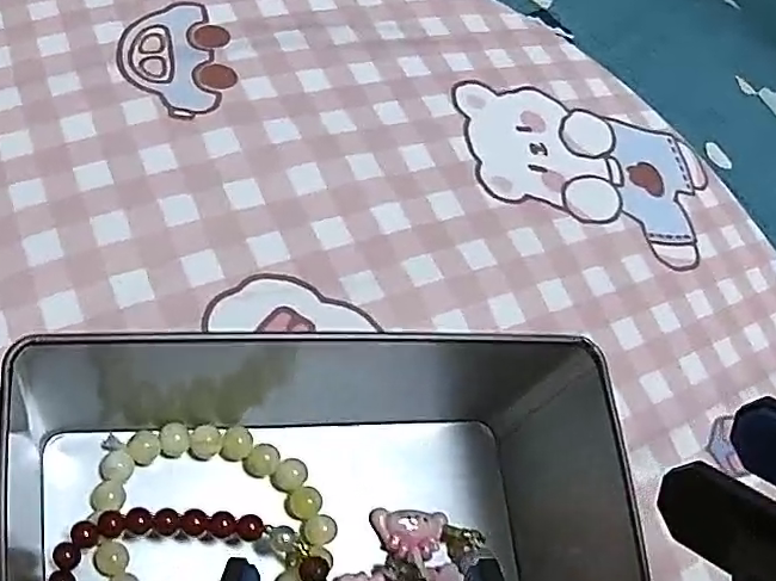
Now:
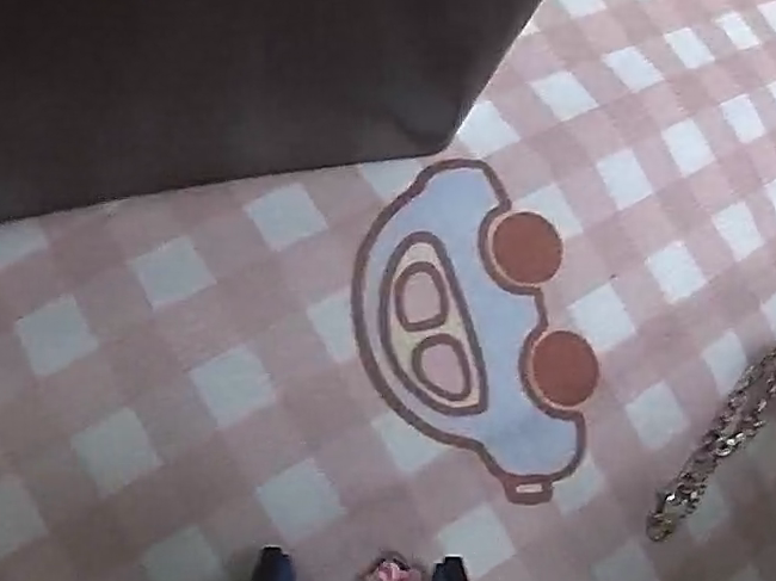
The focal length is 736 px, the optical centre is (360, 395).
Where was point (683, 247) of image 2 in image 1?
out of view
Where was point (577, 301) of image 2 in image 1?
out of view
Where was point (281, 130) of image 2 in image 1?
out of view
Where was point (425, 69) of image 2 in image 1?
out of view
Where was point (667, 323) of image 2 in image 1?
out of view
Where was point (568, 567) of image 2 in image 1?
out of view
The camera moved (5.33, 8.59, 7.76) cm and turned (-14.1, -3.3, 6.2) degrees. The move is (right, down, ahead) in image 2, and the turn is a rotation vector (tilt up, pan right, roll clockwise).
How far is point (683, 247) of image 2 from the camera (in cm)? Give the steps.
In image 1: out of view, so can't triangulate
Depth by eye ≈ 15.4 cm
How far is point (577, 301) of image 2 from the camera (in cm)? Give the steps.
In image 1: out of view, so can't triangulate
Depth by eye ≈ 14.6 cm
